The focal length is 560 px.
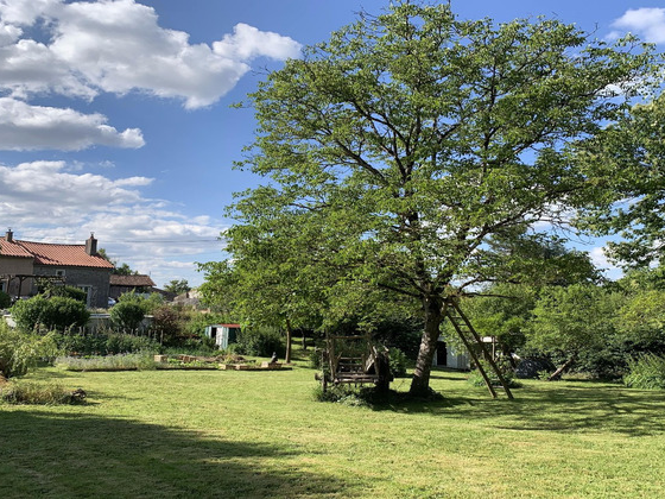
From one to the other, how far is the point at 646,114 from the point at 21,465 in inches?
741

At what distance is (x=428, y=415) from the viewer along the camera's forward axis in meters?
12.1

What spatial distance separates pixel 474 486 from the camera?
222 inches

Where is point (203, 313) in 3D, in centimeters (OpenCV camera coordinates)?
(-955, 471, 4158)

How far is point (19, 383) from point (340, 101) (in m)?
10.0

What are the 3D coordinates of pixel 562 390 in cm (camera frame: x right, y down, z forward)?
(779, 477, 1921)

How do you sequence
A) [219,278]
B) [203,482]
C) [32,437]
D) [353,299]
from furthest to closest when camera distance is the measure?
[219,278], [353,299], [32,437], [203,482]

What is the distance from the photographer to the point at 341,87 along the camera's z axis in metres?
14.6

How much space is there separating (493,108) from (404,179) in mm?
2878

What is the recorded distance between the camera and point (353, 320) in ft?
104

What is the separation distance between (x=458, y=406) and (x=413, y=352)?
70.0ft

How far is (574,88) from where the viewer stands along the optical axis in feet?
44.3

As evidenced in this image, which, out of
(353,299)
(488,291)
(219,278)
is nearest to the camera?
(353,299)

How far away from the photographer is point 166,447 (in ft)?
22.5

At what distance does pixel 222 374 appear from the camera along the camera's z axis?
20.1 metres

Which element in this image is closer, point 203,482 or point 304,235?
point 203,482

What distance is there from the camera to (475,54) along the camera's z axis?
14.1 m

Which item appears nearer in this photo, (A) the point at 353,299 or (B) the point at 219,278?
(A) the point at 353,299

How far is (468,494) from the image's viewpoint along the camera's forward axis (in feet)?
17.5

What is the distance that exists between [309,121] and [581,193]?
720 cm

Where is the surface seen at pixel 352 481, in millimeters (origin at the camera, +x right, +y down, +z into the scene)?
(192, 2288, 5554)

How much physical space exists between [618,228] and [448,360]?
18.2 meters

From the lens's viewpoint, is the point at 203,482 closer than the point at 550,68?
Yes
